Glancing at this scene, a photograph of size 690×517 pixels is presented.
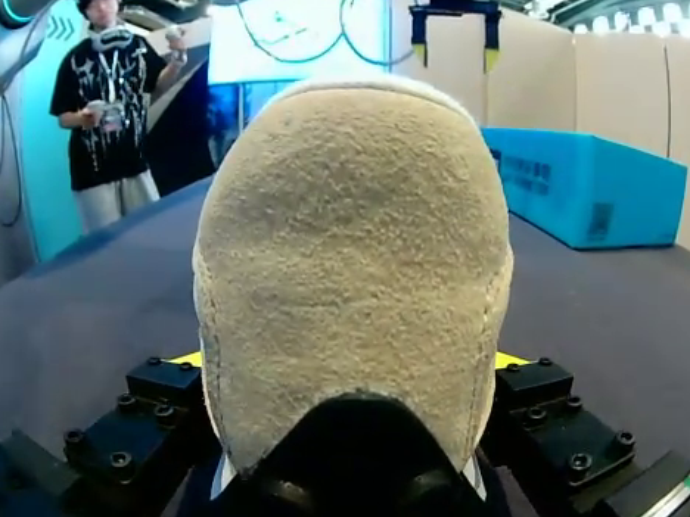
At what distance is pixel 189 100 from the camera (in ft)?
5.27

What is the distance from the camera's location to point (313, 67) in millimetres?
1514

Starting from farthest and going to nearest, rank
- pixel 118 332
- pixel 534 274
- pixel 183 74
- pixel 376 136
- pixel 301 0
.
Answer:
1. pixel 183 74
2. pixel 301 0
3. pixel 534 274
4. pixel 118 332
5. pixel 376 136

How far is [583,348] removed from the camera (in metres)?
0.15

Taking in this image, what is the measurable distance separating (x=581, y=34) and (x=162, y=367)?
2.74 meters

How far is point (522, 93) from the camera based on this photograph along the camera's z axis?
164.7 cm

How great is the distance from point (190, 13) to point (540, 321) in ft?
12.20

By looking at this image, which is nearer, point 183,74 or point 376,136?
point 376,136

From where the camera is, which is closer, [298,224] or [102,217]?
[298,224]

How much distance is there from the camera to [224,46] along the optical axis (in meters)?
1.41

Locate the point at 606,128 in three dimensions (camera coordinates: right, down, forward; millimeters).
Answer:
(1840, -858, 1450)

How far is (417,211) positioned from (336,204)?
1.4cm

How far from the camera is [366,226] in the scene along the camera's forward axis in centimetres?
5.1

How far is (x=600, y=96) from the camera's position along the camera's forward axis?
140.4 cm

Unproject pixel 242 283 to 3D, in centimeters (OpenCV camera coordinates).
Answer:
(-1.8, 0.5, 5.3)

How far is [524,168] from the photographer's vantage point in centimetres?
41.1

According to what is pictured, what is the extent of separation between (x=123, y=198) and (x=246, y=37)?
1161 mm

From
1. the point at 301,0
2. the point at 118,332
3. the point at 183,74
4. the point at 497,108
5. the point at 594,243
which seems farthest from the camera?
the point at 497,108

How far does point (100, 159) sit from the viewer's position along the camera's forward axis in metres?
0.84

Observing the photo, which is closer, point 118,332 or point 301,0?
point 118,332

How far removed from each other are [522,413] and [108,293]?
0.28 metres

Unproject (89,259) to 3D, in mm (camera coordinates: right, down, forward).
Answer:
(-281, 9, 256)

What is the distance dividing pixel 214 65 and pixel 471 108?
1.64m
